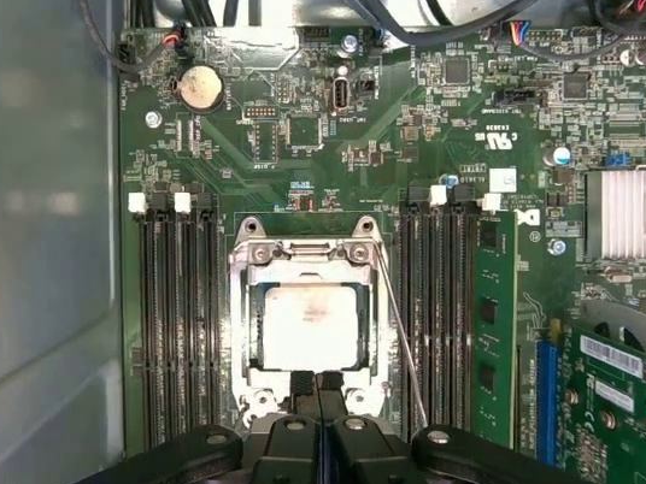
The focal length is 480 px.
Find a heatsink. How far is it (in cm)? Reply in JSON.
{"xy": [630, 214], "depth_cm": 22.2}
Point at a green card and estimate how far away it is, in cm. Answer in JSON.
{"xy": [617, 394], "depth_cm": 18.2}
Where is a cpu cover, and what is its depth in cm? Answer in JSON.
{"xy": [304, 266], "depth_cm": 22.4}
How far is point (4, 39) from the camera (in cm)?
13.9
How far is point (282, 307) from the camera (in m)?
0.22
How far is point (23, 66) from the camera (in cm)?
15.1
